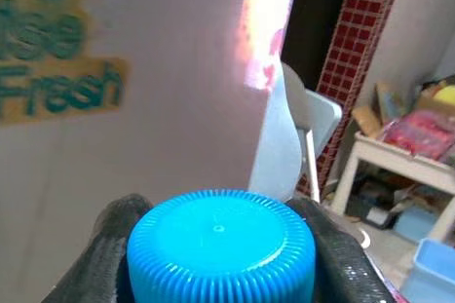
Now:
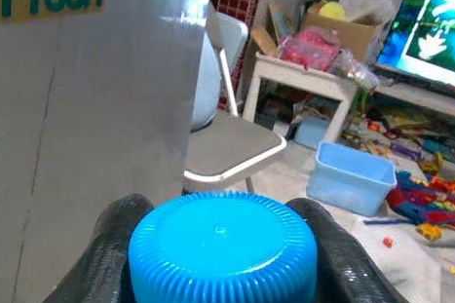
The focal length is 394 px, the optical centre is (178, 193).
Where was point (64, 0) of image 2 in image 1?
[68, 101]
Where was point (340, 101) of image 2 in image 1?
[453, 196]
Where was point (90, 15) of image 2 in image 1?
[102, 114]
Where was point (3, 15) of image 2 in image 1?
out of view
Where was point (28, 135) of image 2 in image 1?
[17, 233]
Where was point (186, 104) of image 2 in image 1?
hidden
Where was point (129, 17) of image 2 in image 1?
[156, 113]
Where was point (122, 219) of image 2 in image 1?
on the gripper
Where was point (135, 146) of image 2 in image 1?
hidden
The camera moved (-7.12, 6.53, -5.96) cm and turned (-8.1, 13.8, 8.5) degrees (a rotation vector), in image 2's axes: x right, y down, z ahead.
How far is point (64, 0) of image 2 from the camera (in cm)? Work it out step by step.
In image 1: (68, 101)
Lens distortion: small
With the camera's turn undone = (68, 101) rotated by (8.1, -13.8, -8.5) degrees = (-71, 54)
Shift in x = -71 − 64 = -135 px
Pixels from centre = -71 − 178 = -249 px
Depth = (focal length × move right − pixels from centre × move ahead) / shift = (394 × (-7.12) − (-249) × (-5.96)) / (-135) = (-2805.28 − 1484.04) / (-135) = -4289.32 / (-135) = 31.8 cm
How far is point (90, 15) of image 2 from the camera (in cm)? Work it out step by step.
In image 1: (102, 114)
Lens distortion: small
With the camera's turn undone = (102, 114) rotated by (8.1, -13.8, -8.5) degrees = (-26, 66)
Shift in x = -26 − 90 = -116 px
Pixels from centre = -26 − 178 = -204 px
Depth = (focal length × move right − pixels from centre × move ahead) / shift = (394 × (-7.12) − (-204) × (-5.96)) / (-116) = (-2805.28 − 1215.84) / (-116) = -4021.12 / (-116) = 34.7 cm
